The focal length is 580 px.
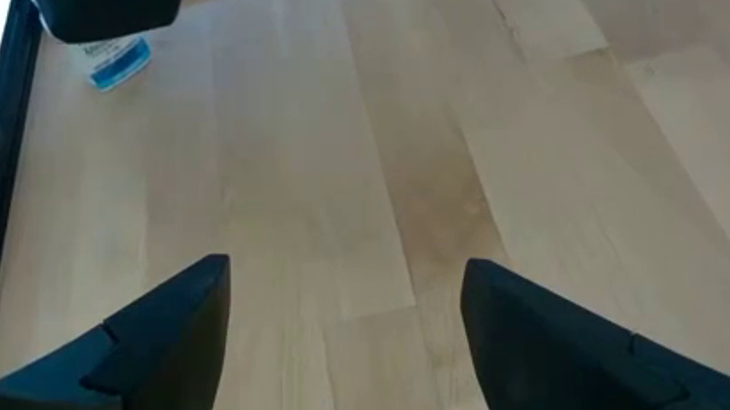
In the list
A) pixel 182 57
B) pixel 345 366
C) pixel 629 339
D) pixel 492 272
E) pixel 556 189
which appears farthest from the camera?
pixel 182 57

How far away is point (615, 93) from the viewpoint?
1.060 feet

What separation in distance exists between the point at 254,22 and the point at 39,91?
0.173 m

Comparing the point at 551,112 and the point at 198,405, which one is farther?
the point at 551,112

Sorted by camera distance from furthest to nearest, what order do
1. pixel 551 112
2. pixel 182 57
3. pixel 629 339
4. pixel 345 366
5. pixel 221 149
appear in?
pixel 182 57, pixel 221 149, pixel 551 112, pixel 345 366, pixel 629 339

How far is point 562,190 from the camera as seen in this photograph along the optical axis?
300mm

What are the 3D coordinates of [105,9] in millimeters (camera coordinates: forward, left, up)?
(250, 120, 91)

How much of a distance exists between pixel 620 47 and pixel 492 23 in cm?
7.3

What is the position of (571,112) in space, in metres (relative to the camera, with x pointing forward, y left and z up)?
(0.322, -0.109, 0.050)

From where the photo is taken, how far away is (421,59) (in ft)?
1.174

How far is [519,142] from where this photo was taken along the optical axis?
0.317m

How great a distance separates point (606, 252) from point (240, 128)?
0.703ft

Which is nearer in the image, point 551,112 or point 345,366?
point 345,366

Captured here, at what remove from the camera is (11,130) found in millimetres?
379

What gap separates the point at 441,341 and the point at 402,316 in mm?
21

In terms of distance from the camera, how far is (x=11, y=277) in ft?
1.064

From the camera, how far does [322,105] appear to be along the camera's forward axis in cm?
35.3

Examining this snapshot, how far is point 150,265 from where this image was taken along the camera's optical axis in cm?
31.5

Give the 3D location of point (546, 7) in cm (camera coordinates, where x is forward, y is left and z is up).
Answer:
(36.2, -10.9, 12.1)

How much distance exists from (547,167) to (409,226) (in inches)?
3.03

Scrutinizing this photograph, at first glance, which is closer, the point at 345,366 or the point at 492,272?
the point at 492,272

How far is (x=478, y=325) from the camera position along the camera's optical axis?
102mm

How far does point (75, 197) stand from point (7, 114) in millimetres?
99
